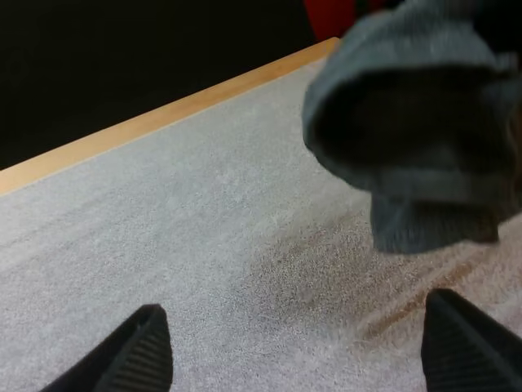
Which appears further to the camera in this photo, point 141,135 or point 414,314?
point 141,135

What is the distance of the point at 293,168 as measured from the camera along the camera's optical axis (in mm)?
613

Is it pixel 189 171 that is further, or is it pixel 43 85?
pixel 43 85

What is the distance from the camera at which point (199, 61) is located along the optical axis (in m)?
1.036

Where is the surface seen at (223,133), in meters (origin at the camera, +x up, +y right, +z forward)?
(0.096, -0.065, 0.670)

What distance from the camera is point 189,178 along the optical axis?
60.1 centimetres

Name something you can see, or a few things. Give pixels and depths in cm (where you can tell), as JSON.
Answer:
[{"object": "table", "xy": [164, 114], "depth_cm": 70.5}, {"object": "crumpled towel", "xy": [408, 138]}]

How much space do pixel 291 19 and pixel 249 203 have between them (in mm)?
667

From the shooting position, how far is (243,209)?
0.560 meters

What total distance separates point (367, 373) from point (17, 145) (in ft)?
2.492

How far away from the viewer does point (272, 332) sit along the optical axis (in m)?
0.440

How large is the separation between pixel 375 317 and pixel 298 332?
0.071 m

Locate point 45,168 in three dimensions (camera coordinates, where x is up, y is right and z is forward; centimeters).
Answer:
(4.4, -27.9, 61.7)

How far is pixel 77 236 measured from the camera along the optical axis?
53.1cm

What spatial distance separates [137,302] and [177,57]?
668 millimetres

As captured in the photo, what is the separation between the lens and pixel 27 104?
0.895 metres

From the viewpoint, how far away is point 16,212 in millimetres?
559

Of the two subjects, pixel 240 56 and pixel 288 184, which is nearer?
pixel 288 184
